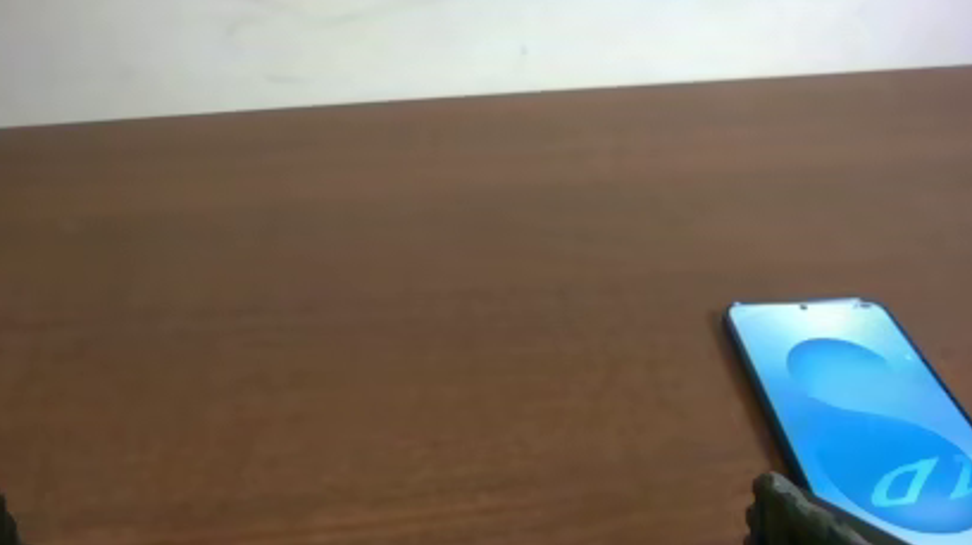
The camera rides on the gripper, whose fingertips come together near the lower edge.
### Relative to my gripper, is the phone on the left or the right? Reply in plain English.
Aligning the TCP with the phone requires a shift to the right.

### Robot, how far forward along the approach axis is the phone from your fingertips? Reply in plain English.
For the fingertips to be even with the phone, the arm must advance 163 millimeters.

